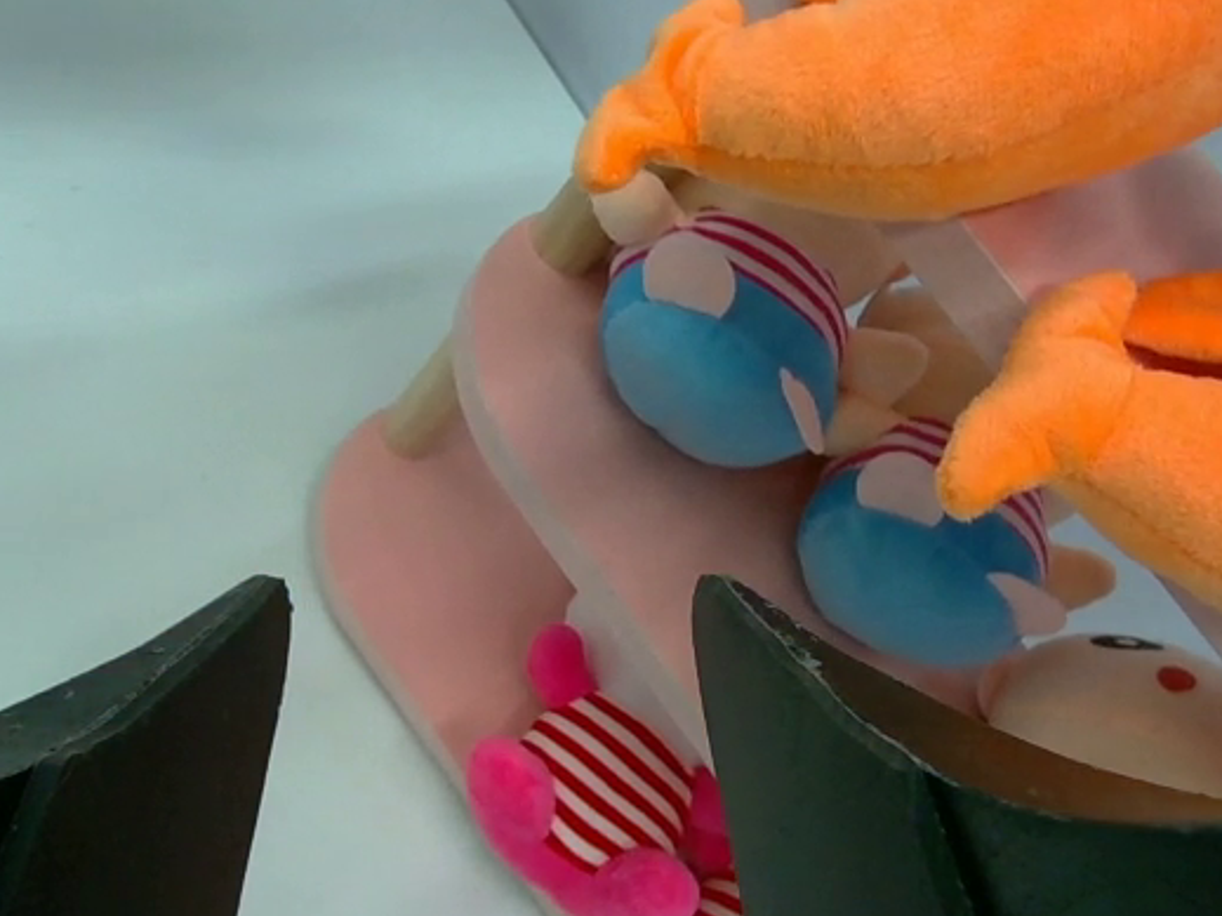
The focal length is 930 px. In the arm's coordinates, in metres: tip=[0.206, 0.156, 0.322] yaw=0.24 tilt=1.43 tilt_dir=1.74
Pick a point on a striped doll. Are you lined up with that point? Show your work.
Striped doll: pixel (613, 778)
Where the gripper would land if it went straight down: (138, 857)
Offset right in the image ≈ 0.179 m
Offset up in the image ≈ 0.037 m
Image right, in the arm's axes = (cos(yaw), sin(yaw)) = (cos(0.24), sin(0.24)) = (0.971, 0.238)
Image up, in the arm's axes = (-sin(yaw), cos(yaw)) = (-0.238, 0.971)
Move = offset right × image right + offset up × image up = 0.179 × (0.971, 0.238) + 0.037 × (-0.238, 0.971) = (0.165, 0.079) m
Goal = tip + move = (0.206, 0.156) + (0.165, 0.079) = (0.371, 0.235) m
Distance to move = √(0.165² + 0.079²) = 0.183 m
Lined up (within 0.02 m)? 0.183 ≥ 0.02, so no
